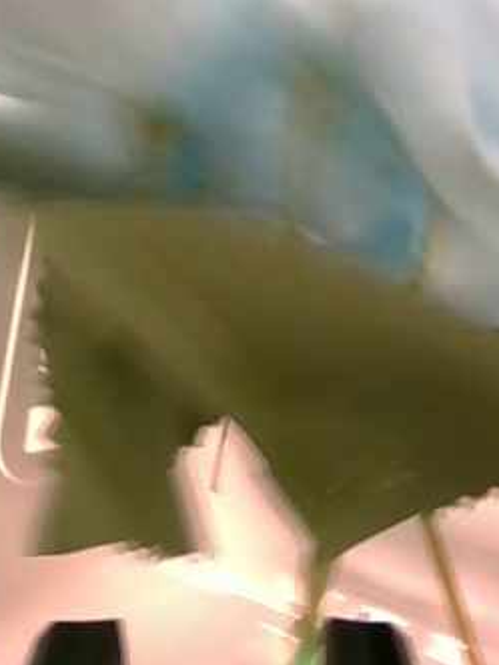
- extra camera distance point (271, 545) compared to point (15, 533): 0.039 metres
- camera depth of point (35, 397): 0.235 metres
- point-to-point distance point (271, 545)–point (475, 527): 0.070 metres
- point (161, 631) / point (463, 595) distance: 0.095 metres
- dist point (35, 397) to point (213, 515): 0.087 metres
